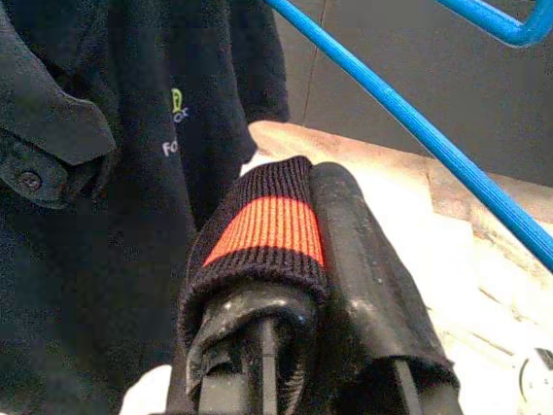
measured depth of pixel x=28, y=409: 27.4 cm
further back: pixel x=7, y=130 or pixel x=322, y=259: pixel x=7, y=130
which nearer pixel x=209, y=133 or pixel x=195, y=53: pixel x=195, y=53
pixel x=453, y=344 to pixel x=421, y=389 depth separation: 74.5 cm
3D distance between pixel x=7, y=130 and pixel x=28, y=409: 22.4 cm
